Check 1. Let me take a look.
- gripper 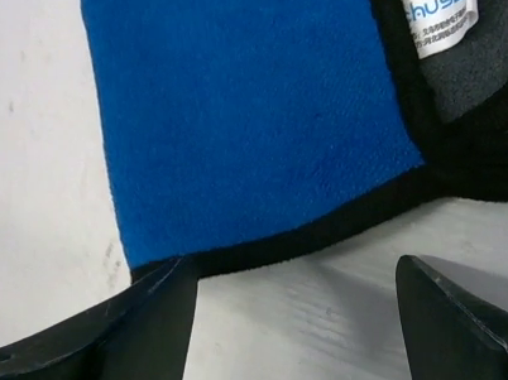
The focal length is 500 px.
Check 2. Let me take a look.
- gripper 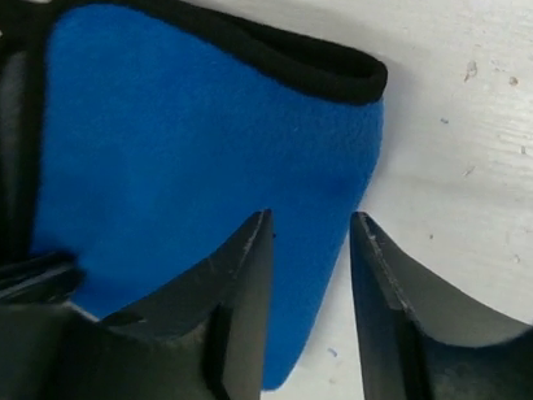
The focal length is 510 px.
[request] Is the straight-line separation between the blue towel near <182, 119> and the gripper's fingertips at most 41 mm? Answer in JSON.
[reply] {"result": false}
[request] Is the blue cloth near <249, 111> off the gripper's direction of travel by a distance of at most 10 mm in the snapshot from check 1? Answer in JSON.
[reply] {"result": false}
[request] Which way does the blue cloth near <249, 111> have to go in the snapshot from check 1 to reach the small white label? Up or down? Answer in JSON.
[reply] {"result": "up"}
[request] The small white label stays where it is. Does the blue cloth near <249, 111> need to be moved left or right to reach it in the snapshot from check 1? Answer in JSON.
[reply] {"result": "right"}
